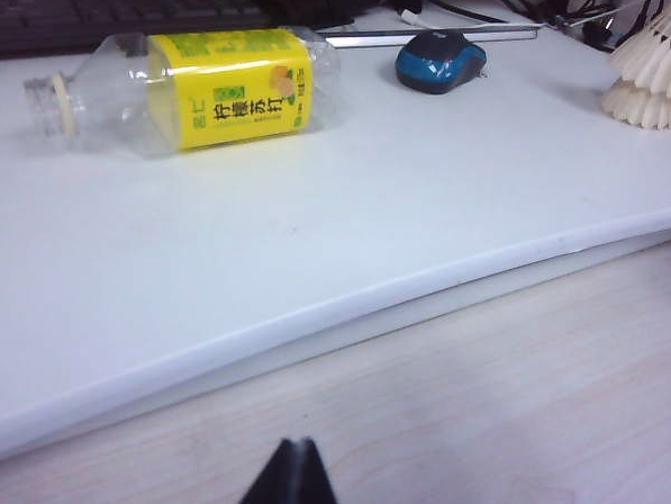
(1) Does the point at (564, 465) sit beyond the 10 cm mark from the camera?
[A] No
[B] Yes
Solution: [B]
(2) What's the spatial distance between the point at (16, 336) and the point at (12, 385)?
[A] 8 cm
[B] 15 cm
[C] 2 cm
[D] 4 cm
Solution: [C]
(3) how far away is the point at (16, 336) from the camera in this shot
[A] 20 cm
[B] 41 cm
Solution: [A]
